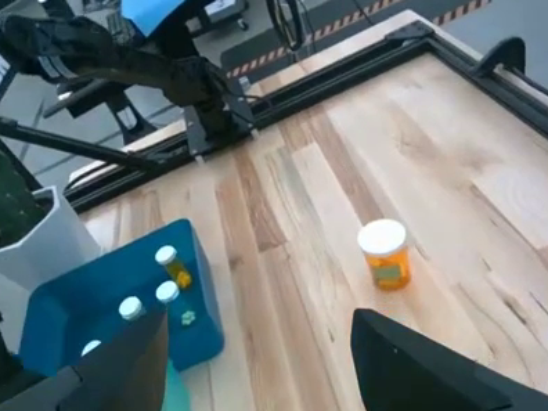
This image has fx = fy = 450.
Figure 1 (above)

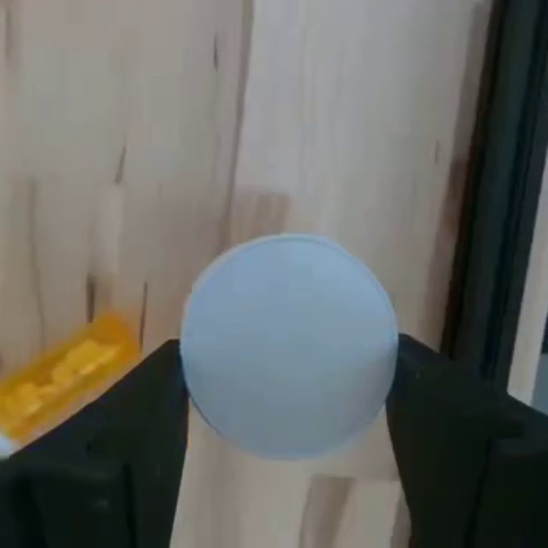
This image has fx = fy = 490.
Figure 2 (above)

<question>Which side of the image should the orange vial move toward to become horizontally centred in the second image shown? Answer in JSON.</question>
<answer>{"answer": "right"}</answer>
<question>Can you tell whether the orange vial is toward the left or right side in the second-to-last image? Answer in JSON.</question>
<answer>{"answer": "right"}</answer>
